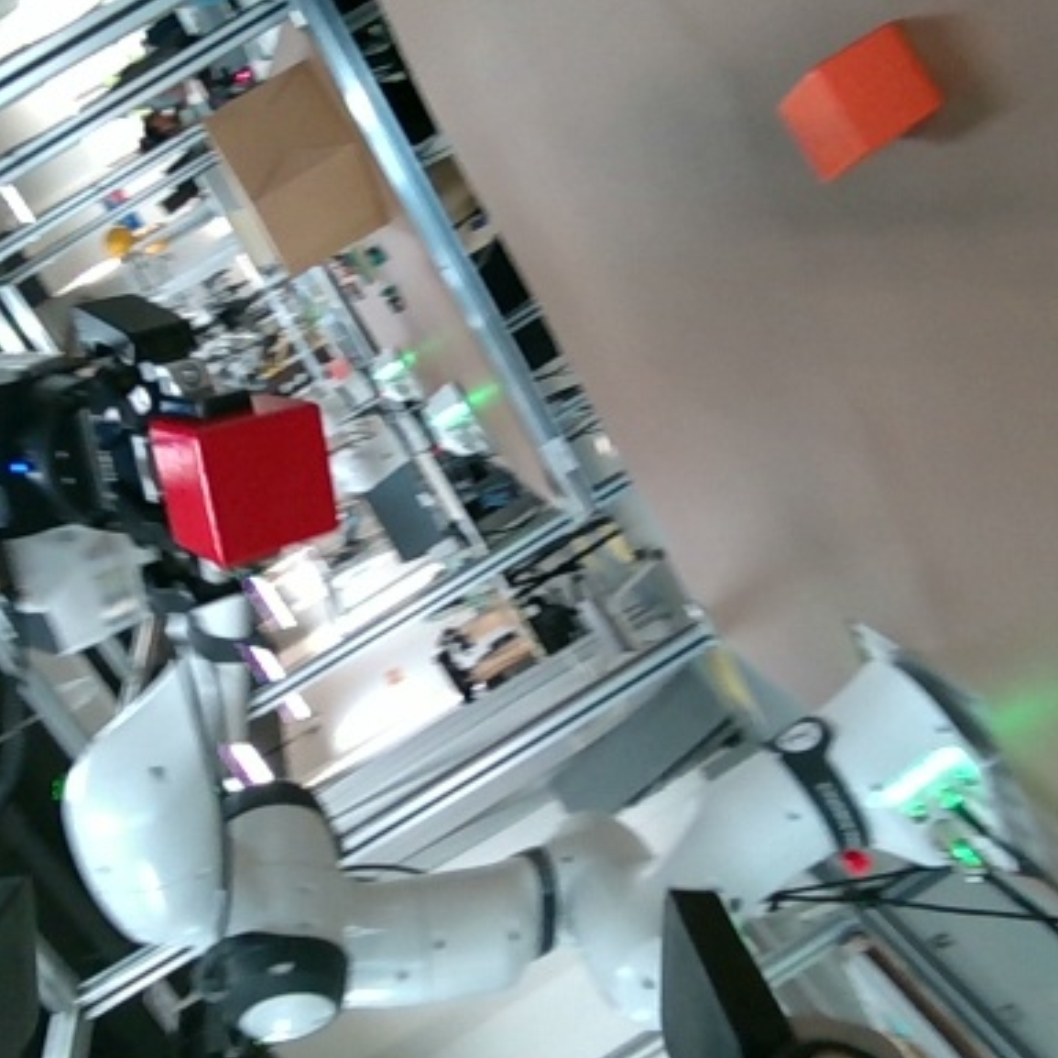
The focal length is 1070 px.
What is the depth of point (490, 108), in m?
1.224
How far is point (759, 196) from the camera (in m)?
0.751
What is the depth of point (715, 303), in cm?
93.2
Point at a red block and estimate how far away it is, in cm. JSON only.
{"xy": [869, 92], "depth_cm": 52.2}
